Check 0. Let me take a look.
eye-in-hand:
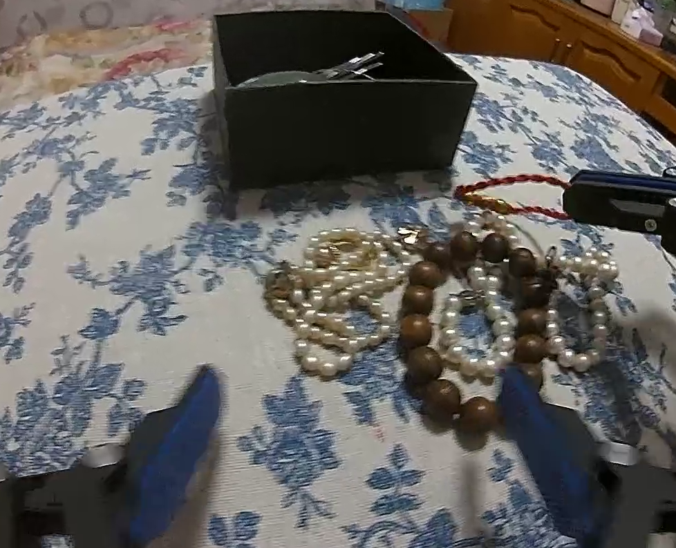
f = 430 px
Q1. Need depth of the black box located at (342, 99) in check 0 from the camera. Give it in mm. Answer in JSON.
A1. {"result_mm": 182}

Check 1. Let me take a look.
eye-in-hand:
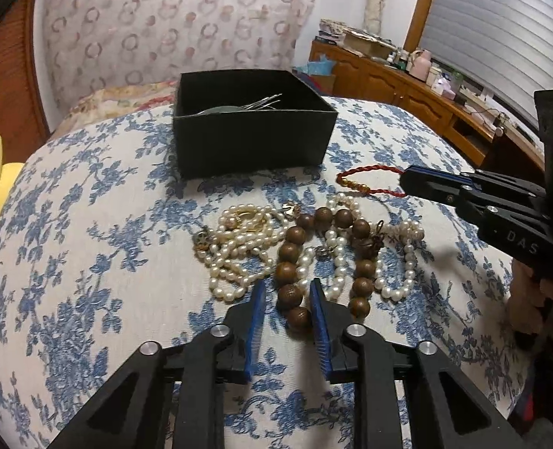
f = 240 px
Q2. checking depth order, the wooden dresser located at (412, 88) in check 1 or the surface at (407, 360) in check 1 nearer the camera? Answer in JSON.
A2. {"result": "surface at (407, 360) in check 1"}

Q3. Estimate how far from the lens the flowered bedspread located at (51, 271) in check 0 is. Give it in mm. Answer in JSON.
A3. {"result_mm": 164}

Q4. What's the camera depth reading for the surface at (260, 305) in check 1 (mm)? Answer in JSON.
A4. {"result_mm": 102}

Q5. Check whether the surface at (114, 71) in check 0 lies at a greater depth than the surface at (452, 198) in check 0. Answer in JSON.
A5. {"result": true}

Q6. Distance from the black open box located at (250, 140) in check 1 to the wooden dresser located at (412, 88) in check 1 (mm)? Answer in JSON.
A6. {"result_mm": 1472}

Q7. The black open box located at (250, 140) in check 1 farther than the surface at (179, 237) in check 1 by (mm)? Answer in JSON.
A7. {"result_mm": 23}

